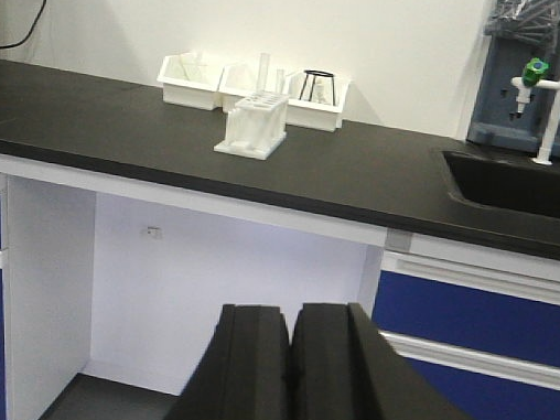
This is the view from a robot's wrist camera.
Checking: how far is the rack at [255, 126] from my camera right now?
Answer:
Depth: 1.03 meters.
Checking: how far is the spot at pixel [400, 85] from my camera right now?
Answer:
Depth: 1.49 meters.
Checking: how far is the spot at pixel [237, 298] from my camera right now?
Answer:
Depth: 1.38 meters.
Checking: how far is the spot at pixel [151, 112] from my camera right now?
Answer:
Depth: 1.26 meters.
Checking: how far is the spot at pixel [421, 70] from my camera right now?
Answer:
Depth: 1.46 meters.
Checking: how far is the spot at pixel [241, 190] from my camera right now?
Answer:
Depth: 0.86 meters.
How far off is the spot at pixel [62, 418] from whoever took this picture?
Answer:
It's roughly 1.37 meters from the lens.
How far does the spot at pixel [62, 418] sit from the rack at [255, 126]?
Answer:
roughly 0.90 meters
